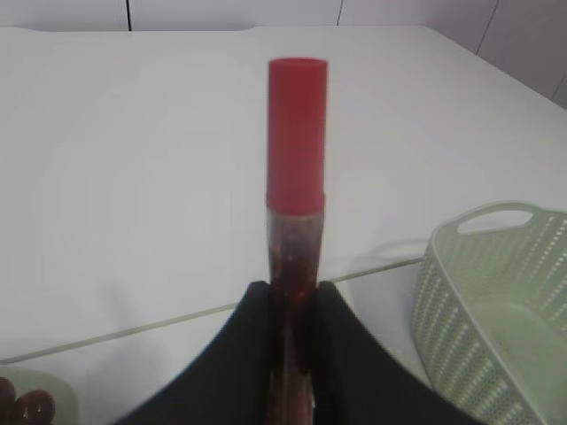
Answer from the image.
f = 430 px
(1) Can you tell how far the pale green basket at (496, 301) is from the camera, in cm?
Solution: It's roughly 36.9 cm from the lens.
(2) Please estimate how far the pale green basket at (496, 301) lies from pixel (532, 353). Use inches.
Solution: The distance is about 1.9 in.
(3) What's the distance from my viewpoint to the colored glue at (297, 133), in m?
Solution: 0.089 m from the camera.
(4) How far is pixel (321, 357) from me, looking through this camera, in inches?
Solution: Roughly 3.8 in from the viewpoint.
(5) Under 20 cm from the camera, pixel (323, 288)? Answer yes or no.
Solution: yes
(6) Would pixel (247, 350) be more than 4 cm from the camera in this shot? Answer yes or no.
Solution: yes
